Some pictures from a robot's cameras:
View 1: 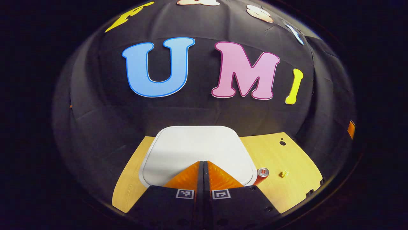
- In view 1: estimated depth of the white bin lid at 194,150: 20.1 centimeters
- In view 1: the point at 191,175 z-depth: 10.8 centimeters
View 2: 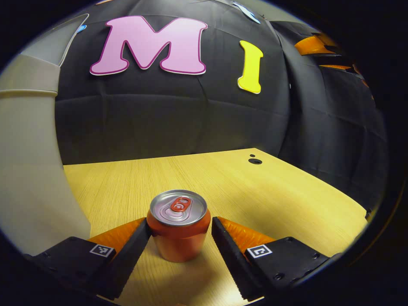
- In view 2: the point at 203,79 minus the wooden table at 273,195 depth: 6.7 centimeters
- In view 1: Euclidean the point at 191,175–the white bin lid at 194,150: 9.3 centimeters
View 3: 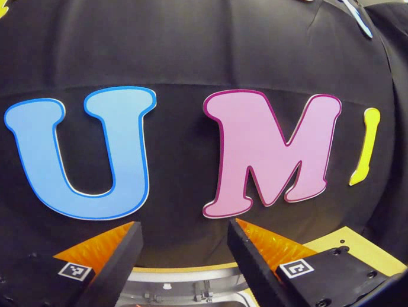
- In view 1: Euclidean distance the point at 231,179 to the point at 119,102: 59.4 centimeters
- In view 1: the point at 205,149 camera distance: 20.6 centimeters
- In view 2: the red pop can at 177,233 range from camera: 10.3 centimeters
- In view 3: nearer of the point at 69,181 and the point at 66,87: the point at 66,87
